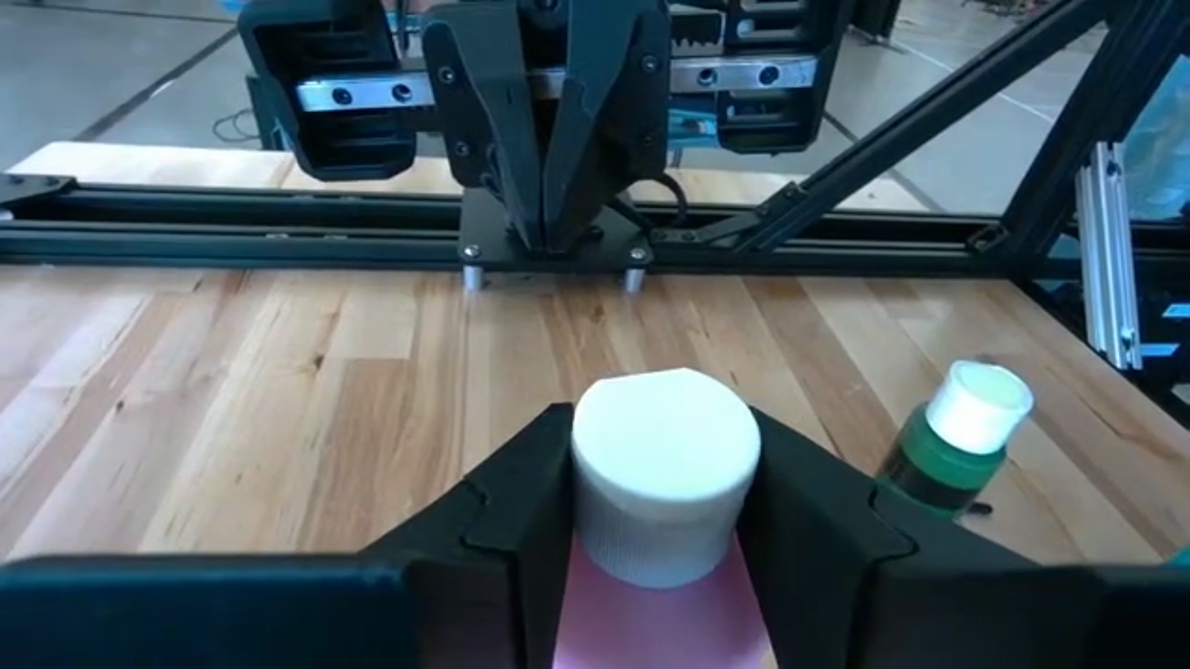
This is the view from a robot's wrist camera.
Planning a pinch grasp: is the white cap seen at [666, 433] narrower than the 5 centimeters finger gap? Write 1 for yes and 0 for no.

1

